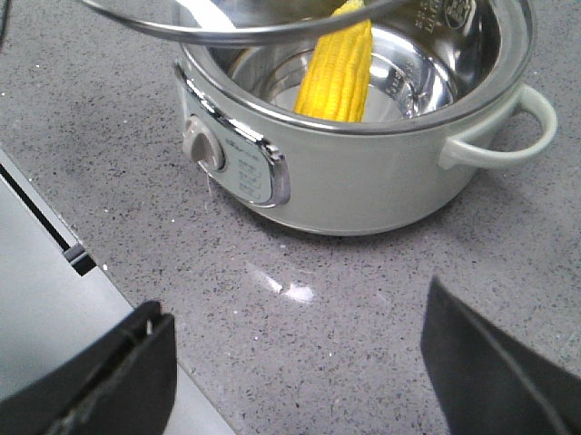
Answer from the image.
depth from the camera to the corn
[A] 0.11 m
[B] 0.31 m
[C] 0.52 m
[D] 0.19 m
B
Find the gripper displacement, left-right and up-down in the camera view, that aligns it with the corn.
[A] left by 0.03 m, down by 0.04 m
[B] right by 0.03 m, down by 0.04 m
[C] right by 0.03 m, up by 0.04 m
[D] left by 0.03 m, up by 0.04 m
C
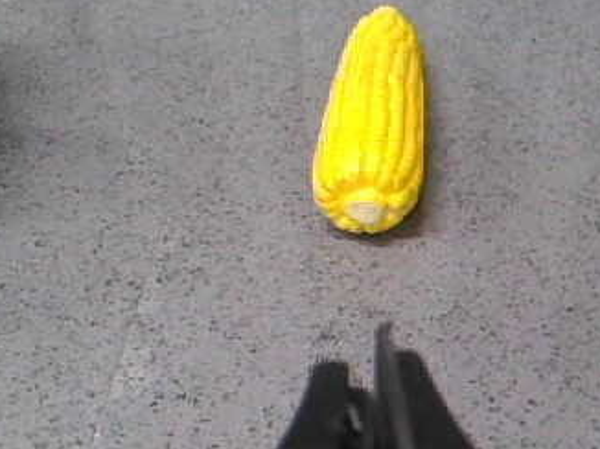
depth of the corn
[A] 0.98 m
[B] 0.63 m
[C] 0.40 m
C
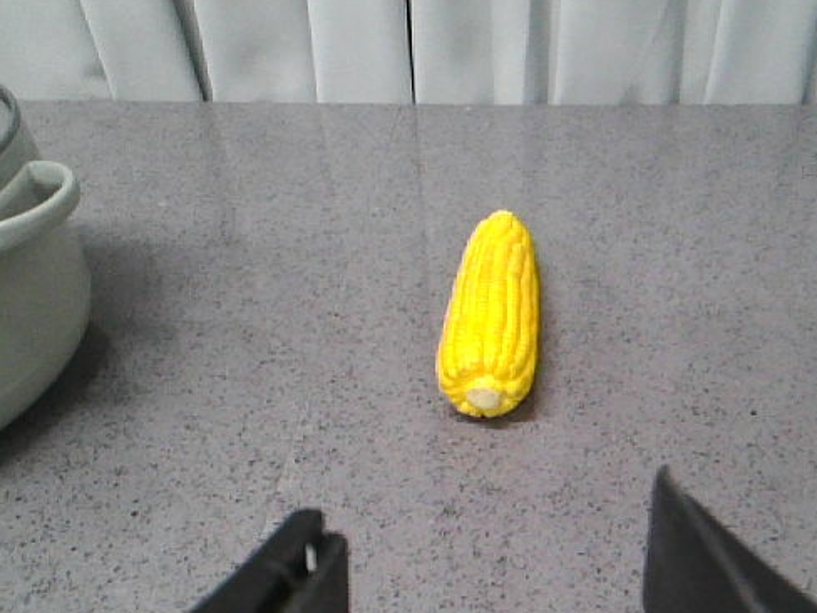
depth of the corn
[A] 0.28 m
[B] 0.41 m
B
